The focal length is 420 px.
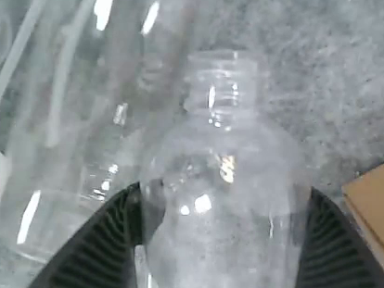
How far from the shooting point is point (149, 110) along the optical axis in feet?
0.480

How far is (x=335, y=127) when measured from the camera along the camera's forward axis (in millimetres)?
150

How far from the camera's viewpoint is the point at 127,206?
121mm

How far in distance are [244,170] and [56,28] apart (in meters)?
0.078

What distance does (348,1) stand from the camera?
0.448 feet

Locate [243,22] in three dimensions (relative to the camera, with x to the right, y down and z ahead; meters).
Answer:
(0.017, -0.041, 0.138)

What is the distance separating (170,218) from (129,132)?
0.044 m

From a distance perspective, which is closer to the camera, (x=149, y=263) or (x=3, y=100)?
(x=149, y=263)

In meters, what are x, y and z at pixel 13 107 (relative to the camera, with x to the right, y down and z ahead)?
(-0.060, -0.012, 0.147)

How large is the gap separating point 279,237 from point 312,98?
5.8 centimetres

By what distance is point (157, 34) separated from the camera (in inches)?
5.45

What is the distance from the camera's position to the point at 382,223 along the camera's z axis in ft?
0.409

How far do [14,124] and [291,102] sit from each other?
0.316 feet

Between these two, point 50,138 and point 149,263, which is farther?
point 50,138

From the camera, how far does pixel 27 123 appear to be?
149 millimetres

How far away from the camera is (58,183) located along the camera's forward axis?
15.4cm

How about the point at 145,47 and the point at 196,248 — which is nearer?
the point at 196,248

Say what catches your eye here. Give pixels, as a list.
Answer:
- capless clear bottle [221,136]
